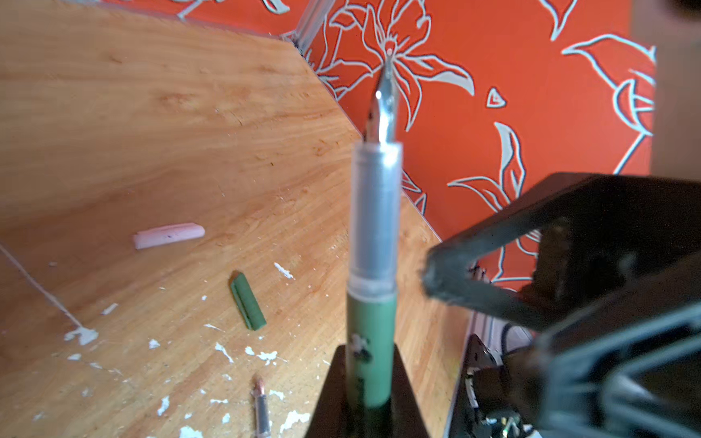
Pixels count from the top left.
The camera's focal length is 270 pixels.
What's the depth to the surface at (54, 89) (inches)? about 11.1 in
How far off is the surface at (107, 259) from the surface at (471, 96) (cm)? about 63.6 cm
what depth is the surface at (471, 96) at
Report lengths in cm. about 56.6 cm
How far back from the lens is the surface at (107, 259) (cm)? about 24.7 cm
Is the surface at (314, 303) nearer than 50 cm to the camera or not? yes
